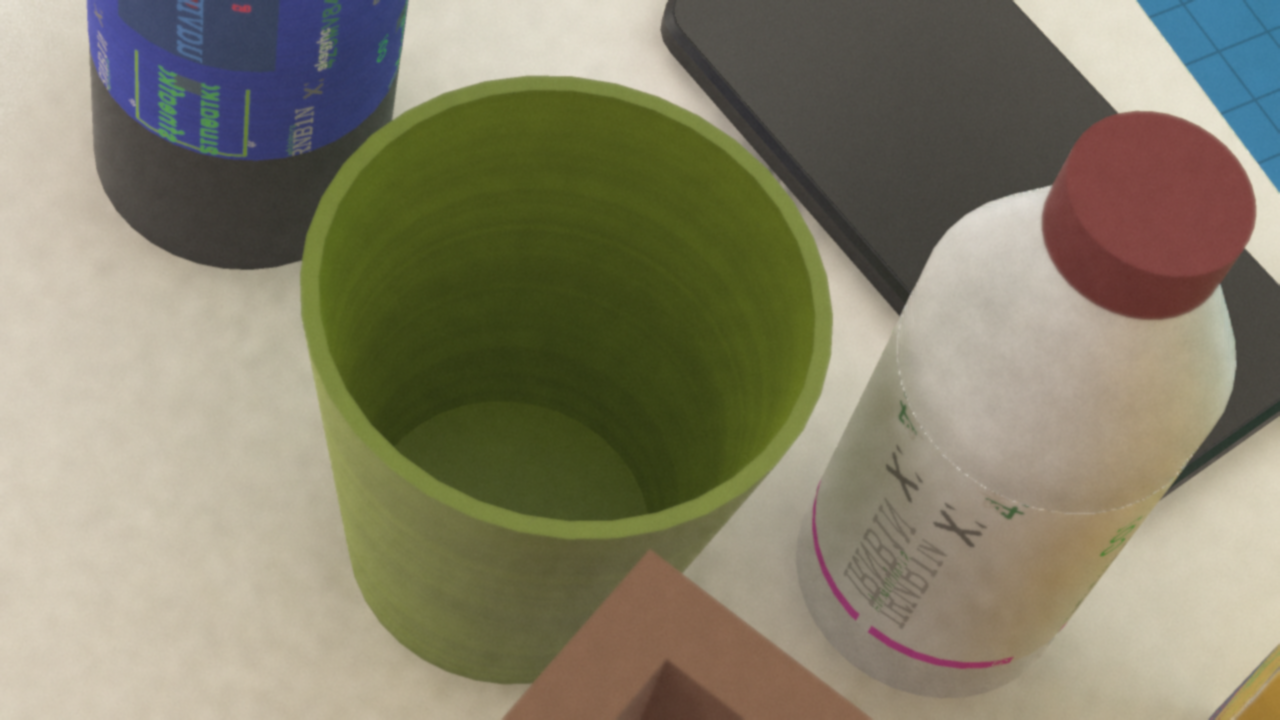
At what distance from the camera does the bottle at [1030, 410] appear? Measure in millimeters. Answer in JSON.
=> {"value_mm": 408}
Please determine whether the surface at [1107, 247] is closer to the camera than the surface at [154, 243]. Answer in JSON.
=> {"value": true}
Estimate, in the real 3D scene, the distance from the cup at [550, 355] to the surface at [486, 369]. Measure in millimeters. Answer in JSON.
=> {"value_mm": 13}
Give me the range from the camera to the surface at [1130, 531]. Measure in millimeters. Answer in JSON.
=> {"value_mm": 444}
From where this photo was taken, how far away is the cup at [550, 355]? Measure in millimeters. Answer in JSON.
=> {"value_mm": 495}
